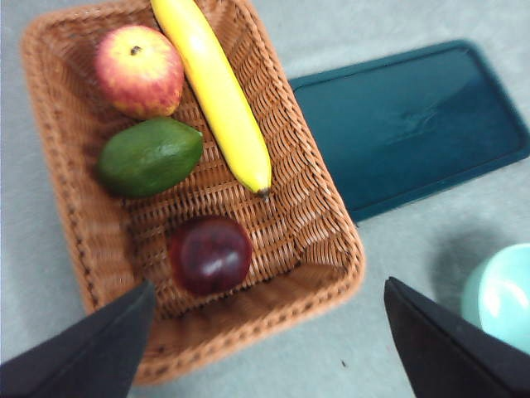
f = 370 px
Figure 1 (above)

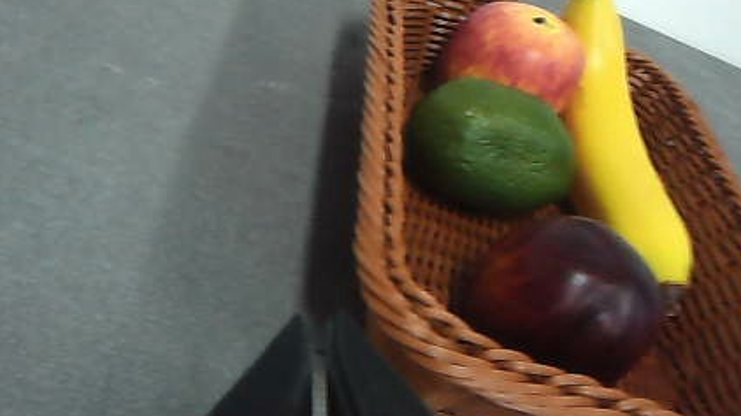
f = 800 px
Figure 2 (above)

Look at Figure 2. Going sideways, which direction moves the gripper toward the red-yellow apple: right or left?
right
